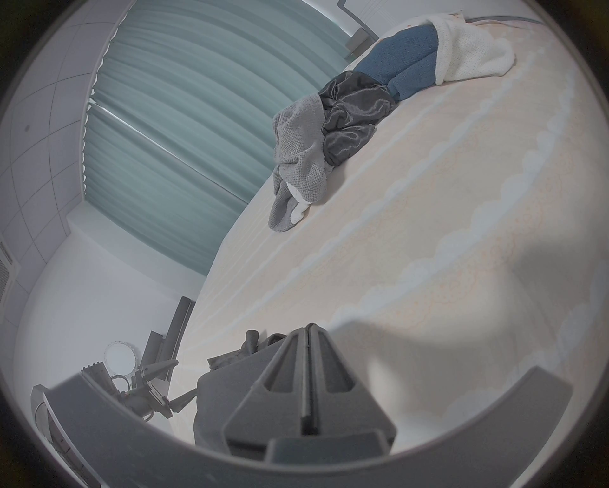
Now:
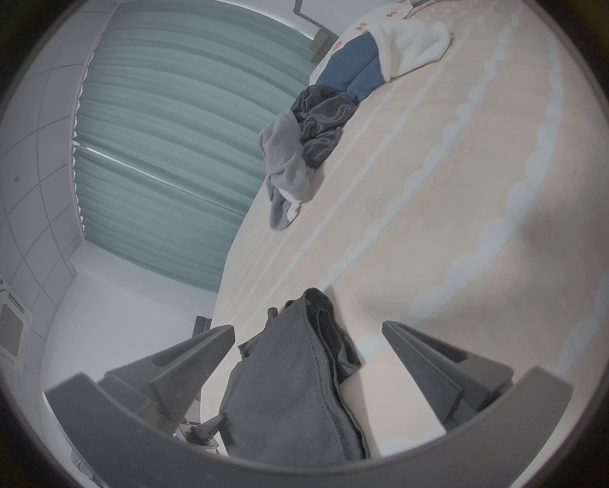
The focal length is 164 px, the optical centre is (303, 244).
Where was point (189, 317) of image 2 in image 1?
[175, 297]
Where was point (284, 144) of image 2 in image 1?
[304, 130]
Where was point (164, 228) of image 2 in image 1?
[164, 202]
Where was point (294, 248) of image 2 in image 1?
[292, 260]
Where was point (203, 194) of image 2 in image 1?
[209, 174]
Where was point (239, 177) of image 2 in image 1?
[249, 163]
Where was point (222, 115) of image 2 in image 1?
[243, 97]
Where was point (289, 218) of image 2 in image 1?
[293, 220]
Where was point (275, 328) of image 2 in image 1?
[254, 364]
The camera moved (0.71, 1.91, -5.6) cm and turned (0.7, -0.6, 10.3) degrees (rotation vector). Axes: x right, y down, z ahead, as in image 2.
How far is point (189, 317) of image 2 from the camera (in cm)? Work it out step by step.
Same point in image 1: (175, 297)
Lens distortion: too large to triangulate
Estimated depth ~ 208.6 cm
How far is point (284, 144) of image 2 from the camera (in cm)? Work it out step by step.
Same point in image 1: (304, 130)
Lens distortion: too large to triangulate
Estimated depth ~ 27.9 cm
